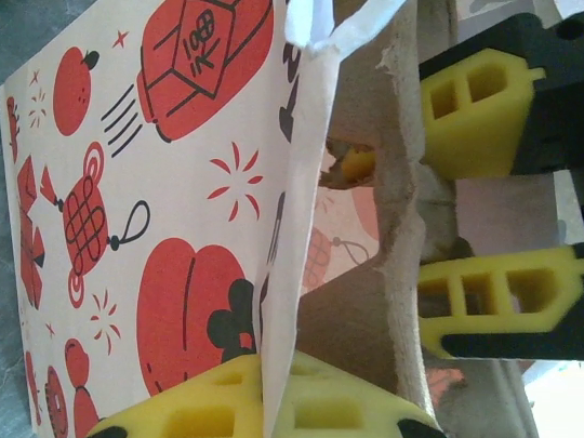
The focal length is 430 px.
Between the spot at pixel (41,244) and the paper bag @ (144,203), the lens is nearest to the paper bag @ (144,203).
From the camera's viewpoint, the farther of the spot at pixel (307,389) and the spot at pixel (556,81) is the spot at pixel (556,81).
The camera sees the spot at pixel (67,370) at a depth of 7 in.
